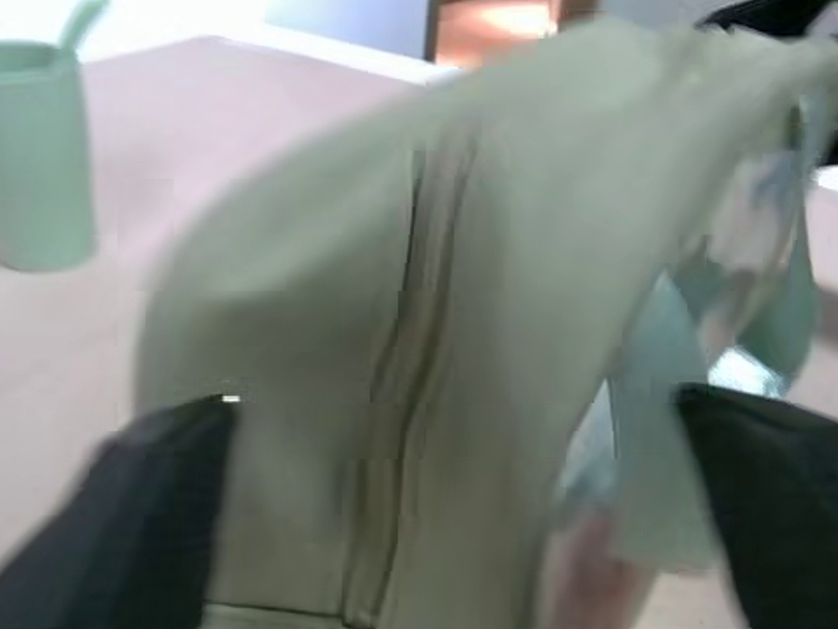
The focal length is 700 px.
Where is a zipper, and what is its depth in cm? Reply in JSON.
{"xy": [404, 370], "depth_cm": 11.4}
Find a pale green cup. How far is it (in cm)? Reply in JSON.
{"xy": [6, 98], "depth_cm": 31.7}
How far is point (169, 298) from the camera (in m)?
0.113
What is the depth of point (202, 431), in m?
0.088
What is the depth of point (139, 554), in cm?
6.7
